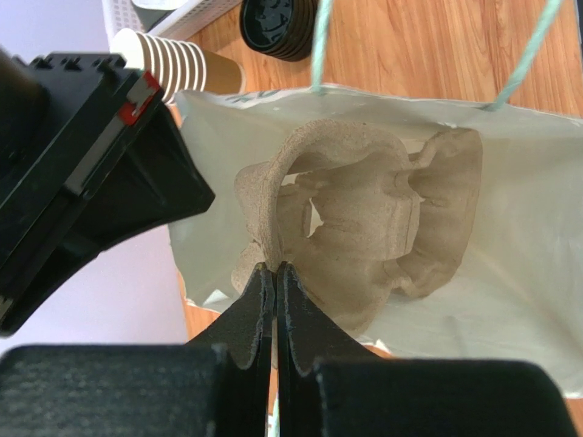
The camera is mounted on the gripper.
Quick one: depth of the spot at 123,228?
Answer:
16.7 centimeters from the camera.
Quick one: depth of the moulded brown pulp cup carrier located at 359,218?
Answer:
17.7 centimeters from the camera.
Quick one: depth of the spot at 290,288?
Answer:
11.2 centimeters from the camera.
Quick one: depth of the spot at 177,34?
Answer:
63.1 centimeters from the camera.
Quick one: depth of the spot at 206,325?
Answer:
77.9 centimeters from the camera.
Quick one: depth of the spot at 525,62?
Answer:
37.0 centimeters from the camera.
